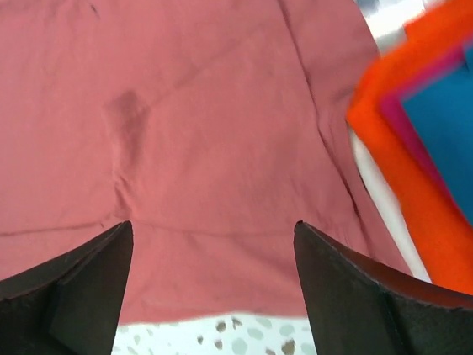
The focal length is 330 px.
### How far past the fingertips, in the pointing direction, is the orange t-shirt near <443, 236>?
about 1.8 centimeters

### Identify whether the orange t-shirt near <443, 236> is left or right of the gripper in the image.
right

